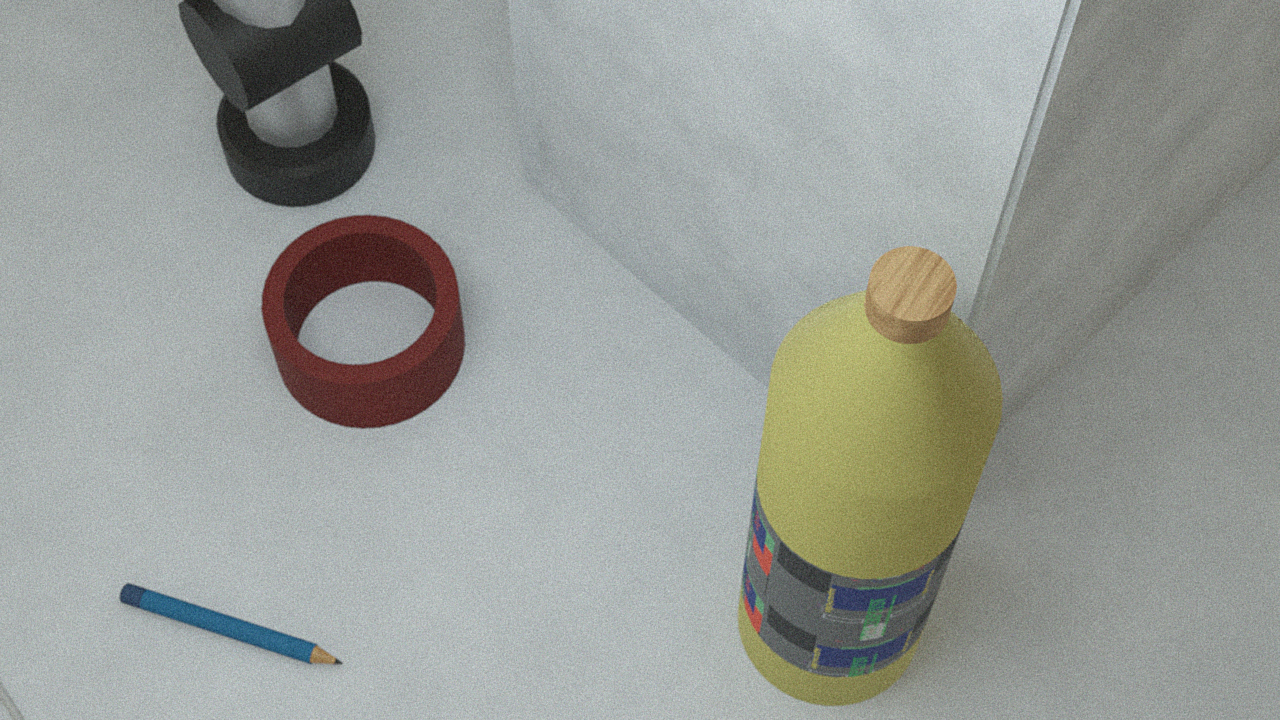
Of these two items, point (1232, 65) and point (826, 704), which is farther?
point (826, 704)

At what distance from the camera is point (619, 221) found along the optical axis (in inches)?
39.43

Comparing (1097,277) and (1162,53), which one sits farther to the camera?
(1097,277)

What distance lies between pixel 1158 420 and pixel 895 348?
362mm

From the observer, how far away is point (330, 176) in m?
1.033

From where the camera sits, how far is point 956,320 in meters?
0.705

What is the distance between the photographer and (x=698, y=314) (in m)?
1.004

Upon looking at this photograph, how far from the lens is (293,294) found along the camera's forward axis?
98.8 centimetres

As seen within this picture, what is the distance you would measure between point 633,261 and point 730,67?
0.223 m

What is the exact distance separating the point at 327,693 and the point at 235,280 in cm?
23.6

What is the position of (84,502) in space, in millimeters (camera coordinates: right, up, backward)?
(-275, -70, -967)

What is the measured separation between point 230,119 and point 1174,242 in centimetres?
49.9

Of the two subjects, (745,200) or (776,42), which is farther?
(745,200)

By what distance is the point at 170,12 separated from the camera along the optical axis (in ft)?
3.659

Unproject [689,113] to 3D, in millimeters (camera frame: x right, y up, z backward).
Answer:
(22, 109, -868)

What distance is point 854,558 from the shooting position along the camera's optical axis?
76.7cm

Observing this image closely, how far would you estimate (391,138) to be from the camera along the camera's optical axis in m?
1.074

